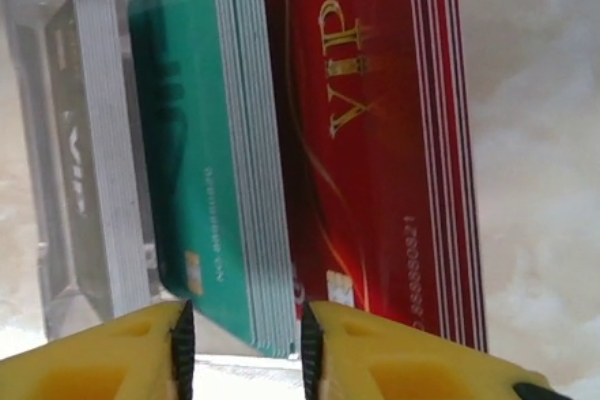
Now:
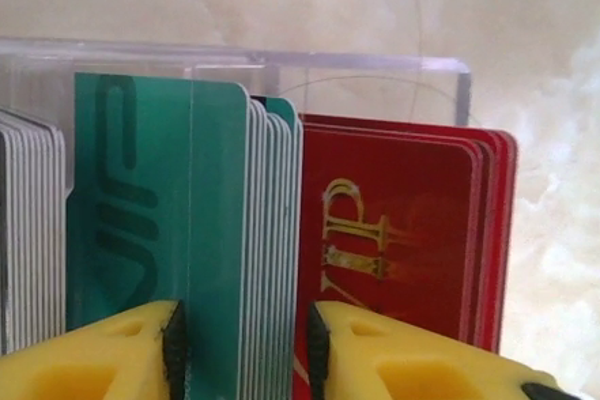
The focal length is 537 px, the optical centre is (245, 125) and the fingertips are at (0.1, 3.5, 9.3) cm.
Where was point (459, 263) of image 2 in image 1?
[411, 38]
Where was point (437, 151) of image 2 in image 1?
out of view
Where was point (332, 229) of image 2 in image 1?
[328, 45]
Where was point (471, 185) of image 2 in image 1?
out of view
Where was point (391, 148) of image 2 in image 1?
out of view
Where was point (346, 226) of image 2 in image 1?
[336, 38]
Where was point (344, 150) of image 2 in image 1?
out of view
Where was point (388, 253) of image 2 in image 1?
[364, 49]
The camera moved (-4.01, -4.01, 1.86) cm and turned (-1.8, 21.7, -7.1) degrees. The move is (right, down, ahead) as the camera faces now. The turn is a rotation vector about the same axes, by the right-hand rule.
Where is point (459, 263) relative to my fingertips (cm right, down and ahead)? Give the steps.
Match in image 1: (411, 38)
Lens distortion: small
Corrected for the turn = (411, 38) rotated by (1.8, -21.7, 7.1) degrees = (213, 33)
Parallax in x = 213 - 459 = -246 px
Pixels from centre = 213 - 245 = -32 px
Depth = (focal length * move right - pixels from centre * move ahead) / parallax = (537 * (-4.01) - (-32) * 1.86) / (-246) = (-2153.37 - (-59.52)) / (-246) = -2093.85 / (-246) = 8.5 cm
Right of the camera = (x - centre x) * depth / focal length = (459 - 245) * 8.5 / 537 = 3.4 cm
Down from the camera = (y - centre y) * depth / focal length = (263 - 125) * 8.5 / 537 = 2.2 cm
Offset = (right, down, depth) - fingertips = (3.4, 2.2, 8.5) - (0.1, 3.5, 9.3) = (3.3, -1.3, -0.8) cm
If I closed now, would that point be between the fingertips? maybe
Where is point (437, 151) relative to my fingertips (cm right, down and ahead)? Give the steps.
Match in image 1: out of view, so can't triangulate
Estimated depth ~ 8.5 cm
Right of the camera = (x - centre x) * depth / focal length = (437 - 245) * 8.5 / 537 = 3.0 cm
Down from the camera = (y - centre y) * depth / focal length = (151 - 125) * 8.5 / 537 = 0.4 cm
Offset = (right, down, depth) - fingertips = (3.0, 0.4, 8.5) - (0.1, 3.5, 9.3) = (2.9, -3.1, -0.8) cm
If I closed now, would that point be between the fingertips? no
